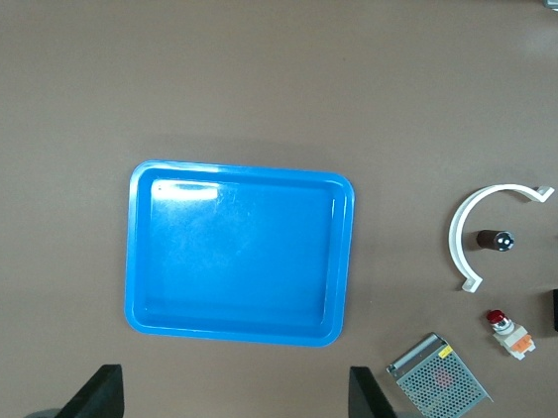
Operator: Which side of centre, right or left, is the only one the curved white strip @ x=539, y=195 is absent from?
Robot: Left
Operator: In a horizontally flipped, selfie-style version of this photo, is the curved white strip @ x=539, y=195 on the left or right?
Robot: Left
